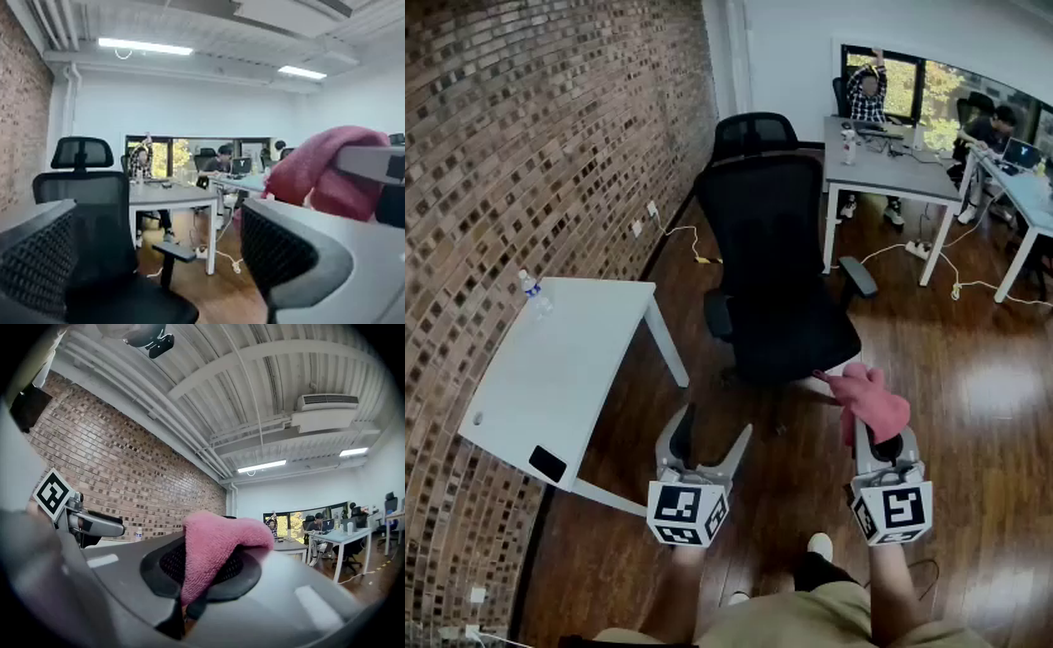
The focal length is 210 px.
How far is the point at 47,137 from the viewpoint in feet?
9.145

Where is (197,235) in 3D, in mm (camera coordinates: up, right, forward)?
(-951, -53, 2752)

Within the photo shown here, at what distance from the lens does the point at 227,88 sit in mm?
4145

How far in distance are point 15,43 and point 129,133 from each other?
230.2cm

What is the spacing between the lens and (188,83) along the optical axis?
3739mm

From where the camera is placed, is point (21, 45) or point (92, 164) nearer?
point (92, 164)

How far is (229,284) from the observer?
1751 millimetres

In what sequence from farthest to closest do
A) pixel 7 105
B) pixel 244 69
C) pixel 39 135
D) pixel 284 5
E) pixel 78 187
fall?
pixel 244 69, pixel 39 135, pixel 284 5, pixel 7 105, pixel 78 187

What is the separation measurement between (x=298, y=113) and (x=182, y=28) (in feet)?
12.925

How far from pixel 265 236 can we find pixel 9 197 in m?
2.490

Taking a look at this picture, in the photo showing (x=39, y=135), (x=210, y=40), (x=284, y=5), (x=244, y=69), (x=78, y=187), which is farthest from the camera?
(x=244, y=69)

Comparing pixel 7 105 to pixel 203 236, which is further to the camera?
pixel 203 236

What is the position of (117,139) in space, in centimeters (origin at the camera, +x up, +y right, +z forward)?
(34.4, -143.3, 332.0)

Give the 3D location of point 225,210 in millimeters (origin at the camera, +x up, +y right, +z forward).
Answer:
(-737, 356, 3262)

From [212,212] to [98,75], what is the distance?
2.829 metres

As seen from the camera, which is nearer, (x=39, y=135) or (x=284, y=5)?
(x=284, y=5)

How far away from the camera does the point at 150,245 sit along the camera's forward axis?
2428 mm

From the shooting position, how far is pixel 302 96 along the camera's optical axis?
5.220 m

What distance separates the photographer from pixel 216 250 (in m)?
2.357

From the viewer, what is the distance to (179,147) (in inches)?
158.58

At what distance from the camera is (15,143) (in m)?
1.686

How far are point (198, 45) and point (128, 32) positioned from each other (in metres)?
1.221

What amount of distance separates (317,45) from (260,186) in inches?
94.08
